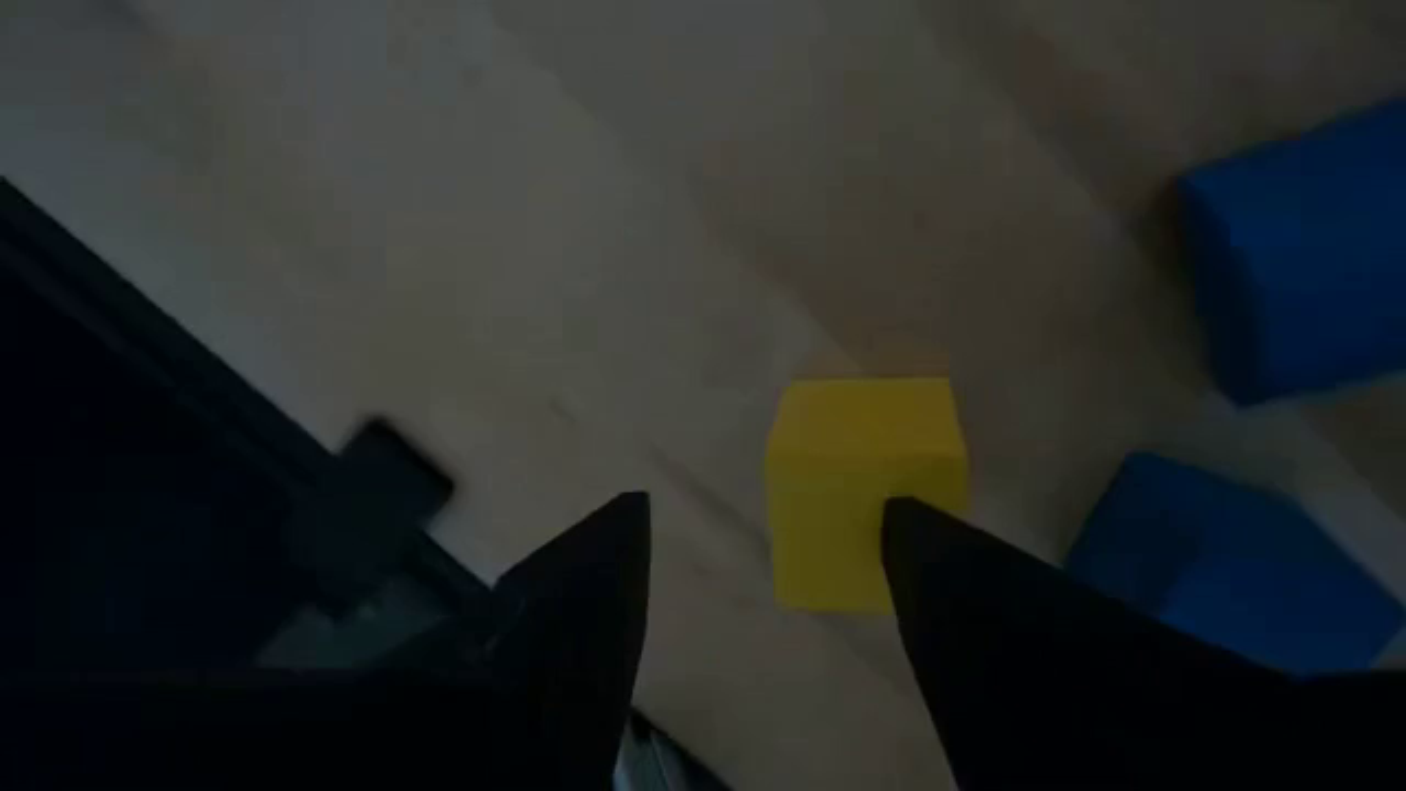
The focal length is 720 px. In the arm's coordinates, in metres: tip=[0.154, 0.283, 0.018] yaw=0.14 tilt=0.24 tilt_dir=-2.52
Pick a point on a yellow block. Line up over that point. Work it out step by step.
Yellow block: at (866, 447)
Where the gripper would land: (781, 517)
Gap right in the image ~ 0.011 m
Gap up in the image ~ 0.012 m
Image right, in the arm's axes = (cos(yaw), sin(yaw)) = (cos(0.14), sin(0.14)) = (0.990, 0.140)
Image up, in the arm's axes = (-sin(yaw), cos(yaw)) = (-0.140, 0.990)
Move = gap right * image right + gap up * image up = 0.011 * (0.990, 0.140) + 0.012 * (-0.140, 0.990) = (0.009, 0.013) m
New position = tip + move = (0.154, 0.283) + (0.009, 0.013) = (0.163, 0.296) m
Length of the move = sqrt(0.009**2 + 0.013**2) = 0.016 m
Lined up to begin with (within 0.02 m)? 0.016 < 0.02, so yes
